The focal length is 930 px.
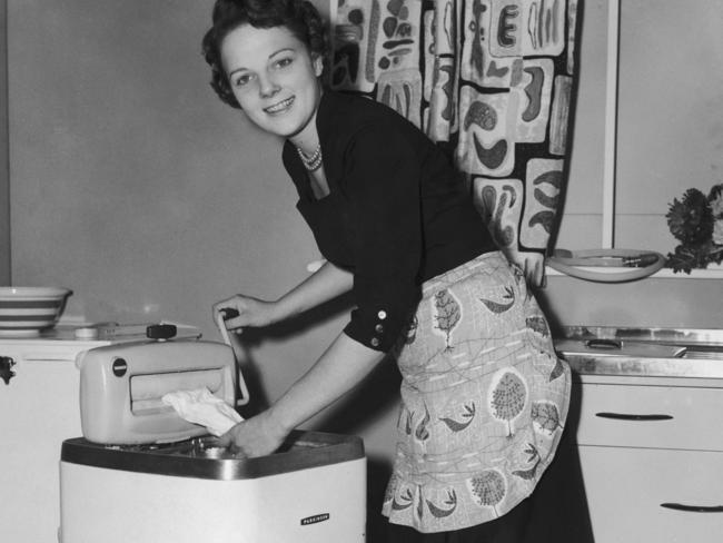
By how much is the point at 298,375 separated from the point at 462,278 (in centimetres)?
126

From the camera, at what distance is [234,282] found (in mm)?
2650

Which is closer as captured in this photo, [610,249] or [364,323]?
[364,323]

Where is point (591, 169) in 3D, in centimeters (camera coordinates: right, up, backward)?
(62, 28, -251)

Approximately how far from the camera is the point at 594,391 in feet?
6.65

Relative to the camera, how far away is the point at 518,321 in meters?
1.45

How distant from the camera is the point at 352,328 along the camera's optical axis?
4.19ft

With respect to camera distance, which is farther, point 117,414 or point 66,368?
point 66,368

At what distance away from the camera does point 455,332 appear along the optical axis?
1428 mm

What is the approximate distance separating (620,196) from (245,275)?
41.9 inches

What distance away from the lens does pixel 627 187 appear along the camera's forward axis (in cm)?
251

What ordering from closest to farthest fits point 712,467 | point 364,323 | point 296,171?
point 364,323, point 296,171, point 712,467

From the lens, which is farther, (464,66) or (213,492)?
(464,66)

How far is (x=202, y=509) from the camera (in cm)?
128

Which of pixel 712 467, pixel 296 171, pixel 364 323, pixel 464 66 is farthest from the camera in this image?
pixel 464 66

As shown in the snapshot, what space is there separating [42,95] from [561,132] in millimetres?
1509

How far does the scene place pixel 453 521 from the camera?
1414 millimetres

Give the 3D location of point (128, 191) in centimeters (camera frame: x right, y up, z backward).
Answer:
(-68, 23, -269)

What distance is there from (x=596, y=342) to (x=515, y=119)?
583 mm

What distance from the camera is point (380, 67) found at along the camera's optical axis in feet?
8.01

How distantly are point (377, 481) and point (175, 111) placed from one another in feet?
3.92

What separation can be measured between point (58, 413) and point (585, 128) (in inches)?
60.4

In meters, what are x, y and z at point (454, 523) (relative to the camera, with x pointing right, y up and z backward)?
(0.14, -0.39, -1.41)
